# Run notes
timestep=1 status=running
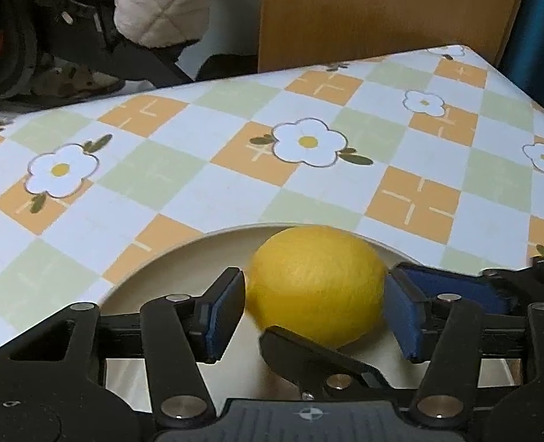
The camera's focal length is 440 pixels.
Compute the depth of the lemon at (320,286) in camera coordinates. 152 millimeters.
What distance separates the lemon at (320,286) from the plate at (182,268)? 83 millimeters.
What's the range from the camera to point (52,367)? 70 millimeters.
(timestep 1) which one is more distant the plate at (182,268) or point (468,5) Point (468,5).
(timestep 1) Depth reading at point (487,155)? 312 millimeters.
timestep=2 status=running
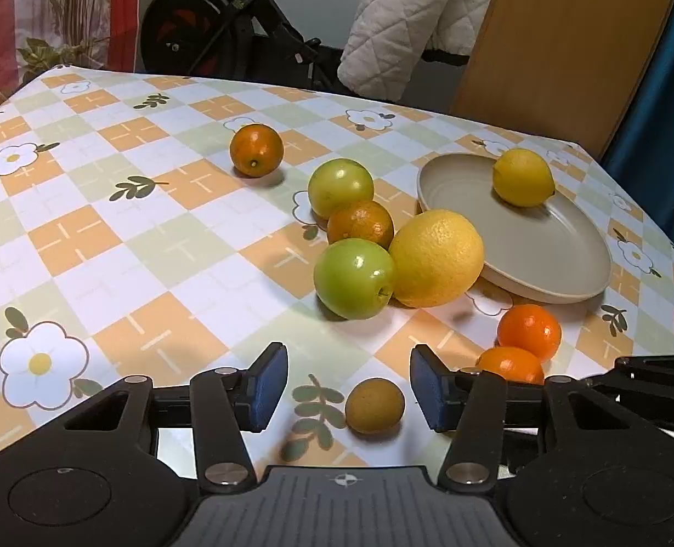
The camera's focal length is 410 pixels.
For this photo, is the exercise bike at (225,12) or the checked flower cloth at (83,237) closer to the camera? The checked flower cloth.
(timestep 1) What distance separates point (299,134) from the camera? 318 millimeters.
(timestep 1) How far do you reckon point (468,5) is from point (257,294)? 454 millimeters.
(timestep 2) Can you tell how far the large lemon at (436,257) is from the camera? 230 millimeters.
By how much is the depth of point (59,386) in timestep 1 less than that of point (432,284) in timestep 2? 168 millimeters.
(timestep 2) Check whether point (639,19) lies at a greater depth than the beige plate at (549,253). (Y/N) Y.
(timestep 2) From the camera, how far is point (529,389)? 97 millimeters.
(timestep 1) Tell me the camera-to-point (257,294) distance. 164 millimeters.
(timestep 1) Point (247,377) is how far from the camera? 190 millimeters.
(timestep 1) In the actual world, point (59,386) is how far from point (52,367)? 6 millimeters.
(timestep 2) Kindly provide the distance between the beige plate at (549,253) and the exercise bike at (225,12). 1113 millimeters.
